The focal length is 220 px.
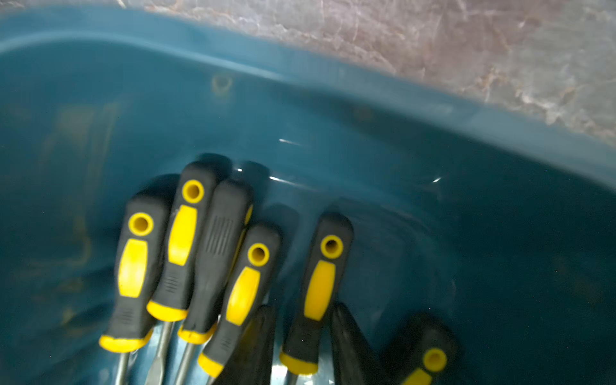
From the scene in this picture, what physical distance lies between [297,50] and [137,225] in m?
0.098

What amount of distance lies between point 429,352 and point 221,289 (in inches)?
3.41

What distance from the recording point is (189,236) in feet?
0.278

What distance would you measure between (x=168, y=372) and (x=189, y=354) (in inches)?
0.62

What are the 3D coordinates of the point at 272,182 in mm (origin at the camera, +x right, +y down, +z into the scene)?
(-13, -4, 96)

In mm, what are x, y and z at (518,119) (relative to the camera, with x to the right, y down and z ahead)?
(99, -31, 98)

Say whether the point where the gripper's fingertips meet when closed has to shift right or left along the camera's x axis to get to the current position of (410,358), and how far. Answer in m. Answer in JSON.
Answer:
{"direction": "right", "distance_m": 0.043}

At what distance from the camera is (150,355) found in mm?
97

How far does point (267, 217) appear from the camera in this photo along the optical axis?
9.6 centimetres

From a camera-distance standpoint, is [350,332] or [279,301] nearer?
[350,332]

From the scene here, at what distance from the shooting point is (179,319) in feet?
0.287

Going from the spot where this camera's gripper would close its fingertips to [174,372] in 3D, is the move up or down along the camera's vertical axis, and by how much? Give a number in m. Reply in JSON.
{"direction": "down", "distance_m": 0.026}

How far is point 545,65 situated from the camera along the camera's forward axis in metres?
0.098

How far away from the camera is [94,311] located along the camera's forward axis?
9.3 centimetres

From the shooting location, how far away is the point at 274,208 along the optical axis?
0.096m

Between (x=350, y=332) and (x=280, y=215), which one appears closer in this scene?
(x=350, y=332)

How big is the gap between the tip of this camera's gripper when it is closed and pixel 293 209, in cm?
4.3

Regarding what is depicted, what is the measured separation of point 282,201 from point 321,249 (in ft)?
0.087

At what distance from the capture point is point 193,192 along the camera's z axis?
0.086 m

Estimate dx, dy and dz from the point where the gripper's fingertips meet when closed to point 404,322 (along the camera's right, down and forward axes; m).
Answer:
(0.045, 0.004, 0.001)

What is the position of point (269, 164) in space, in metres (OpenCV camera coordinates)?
(-0.014, -0.011, 0.095)

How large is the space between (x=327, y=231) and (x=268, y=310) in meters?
0.038

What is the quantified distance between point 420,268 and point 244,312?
0.078 metres

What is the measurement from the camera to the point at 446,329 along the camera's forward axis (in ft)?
0.292

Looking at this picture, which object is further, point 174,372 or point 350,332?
point 174,372
